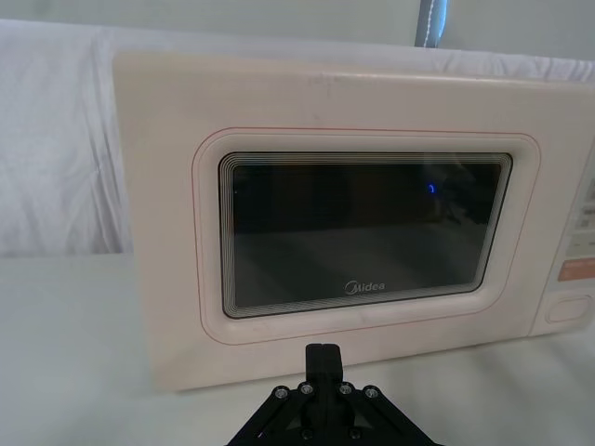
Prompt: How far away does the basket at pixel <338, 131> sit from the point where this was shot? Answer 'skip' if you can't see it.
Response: skip

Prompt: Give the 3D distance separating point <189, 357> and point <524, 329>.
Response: Straight line: 31.8 centimeters.

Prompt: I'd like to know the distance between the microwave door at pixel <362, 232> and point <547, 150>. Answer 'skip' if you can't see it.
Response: Around 15.7 centimeters.

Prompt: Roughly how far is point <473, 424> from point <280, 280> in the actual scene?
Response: I'd say 18.7 centimeters.

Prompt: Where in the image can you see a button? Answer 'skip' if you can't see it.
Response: <568, 308>

